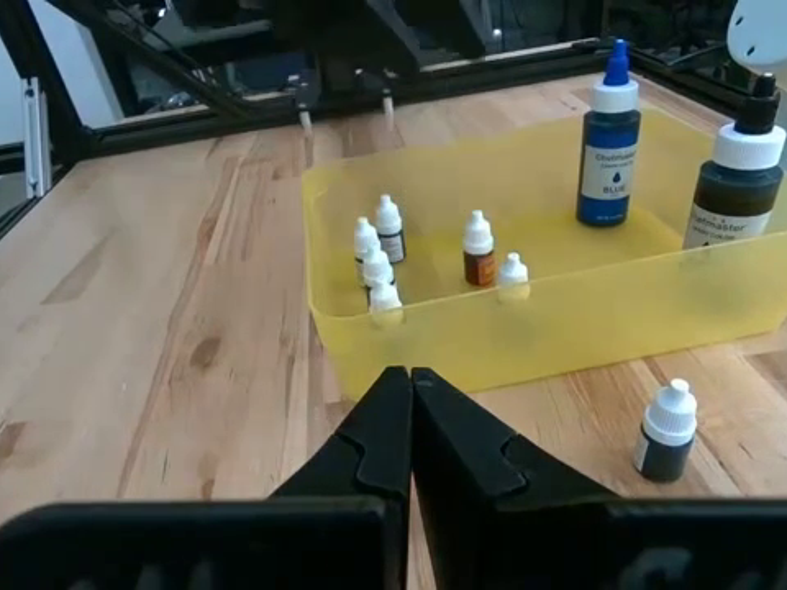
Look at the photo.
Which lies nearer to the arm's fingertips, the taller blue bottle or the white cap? white cap
